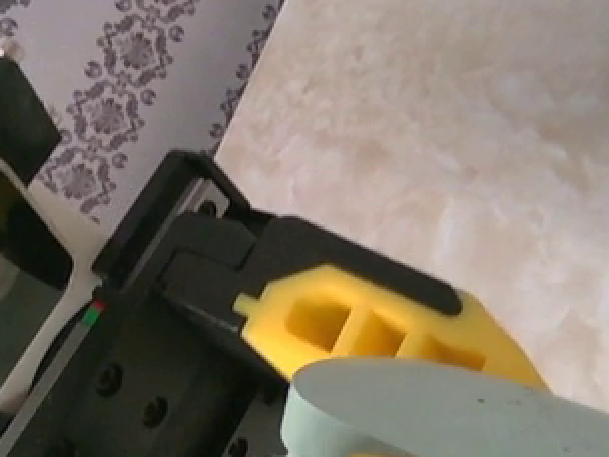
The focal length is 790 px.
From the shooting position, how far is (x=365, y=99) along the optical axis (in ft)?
1.81

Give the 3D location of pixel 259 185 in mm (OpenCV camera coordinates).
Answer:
(-35, -33, 602)

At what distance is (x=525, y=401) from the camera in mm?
115

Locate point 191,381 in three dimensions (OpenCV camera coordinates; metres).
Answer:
(-0.024, 0.032, 0.164)

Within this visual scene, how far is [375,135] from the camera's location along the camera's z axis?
535 mm

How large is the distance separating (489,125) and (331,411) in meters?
0.40

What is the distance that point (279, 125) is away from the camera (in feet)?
1.99

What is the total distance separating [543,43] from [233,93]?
0.33 m

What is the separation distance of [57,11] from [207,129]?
6.85 inches

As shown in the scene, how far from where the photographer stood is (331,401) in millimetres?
104

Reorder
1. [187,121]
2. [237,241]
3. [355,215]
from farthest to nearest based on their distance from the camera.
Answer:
[187,121] > [355,215] > [237,241]

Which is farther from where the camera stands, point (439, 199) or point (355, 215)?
point (355, 215)

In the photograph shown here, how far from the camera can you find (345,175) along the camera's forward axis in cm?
54.3

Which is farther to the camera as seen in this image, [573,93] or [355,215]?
[355,215]

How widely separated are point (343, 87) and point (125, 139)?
0.21 metres

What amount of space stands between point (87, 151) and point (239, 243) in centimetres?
53.3

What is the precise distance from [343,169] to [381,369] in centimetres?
43.0

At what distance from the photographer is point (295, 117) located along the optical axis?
59.8 centimetres

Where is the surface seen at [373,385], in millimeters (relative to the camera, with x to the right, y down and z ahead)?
(10, 22, 113)

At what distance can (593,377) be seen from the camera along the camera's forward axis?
387 millimetres

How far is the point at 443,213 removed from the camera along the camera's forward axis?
47.7 cm

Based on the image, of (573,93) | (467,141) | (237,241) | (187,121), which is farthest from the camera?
(187,121)
